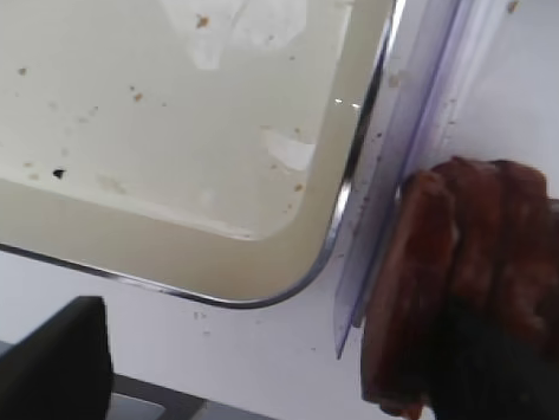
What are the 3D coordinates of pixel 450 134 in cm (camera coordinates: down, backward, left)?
(-2.2, -17.1, -5.1)

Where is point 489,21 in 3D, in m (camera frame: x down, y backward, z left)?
(-0.051, -0.157, -0.057)

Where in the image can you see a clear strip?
[446,118]

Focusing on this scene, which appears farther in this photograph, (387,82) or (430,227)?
(387,82)

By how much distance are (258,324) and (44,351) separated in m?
0.119

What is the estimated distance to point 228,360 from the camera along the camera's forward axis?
215 millimetres

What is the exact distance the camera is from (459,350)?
0.105 m

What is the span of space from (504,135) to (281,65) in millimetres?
68

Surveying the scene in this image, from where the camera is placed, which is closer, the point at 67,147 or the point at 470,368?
the point at 470,368

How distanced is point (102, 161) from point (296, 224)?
0.066 meters

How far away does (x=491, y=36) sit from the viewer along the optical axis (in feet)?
0.520

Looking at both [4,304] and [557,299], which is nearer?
[557,299]

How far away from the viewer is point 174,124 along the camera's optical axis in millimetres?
178

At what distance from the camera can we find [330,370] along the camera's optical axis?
21.1 centimetres

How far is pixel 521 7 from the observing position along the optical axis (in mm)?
155

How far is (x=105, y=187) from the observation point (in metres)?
0.190

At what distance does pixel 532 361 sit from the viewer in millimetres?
93

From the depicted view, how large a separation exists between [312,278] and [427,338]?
5.3 centimetres
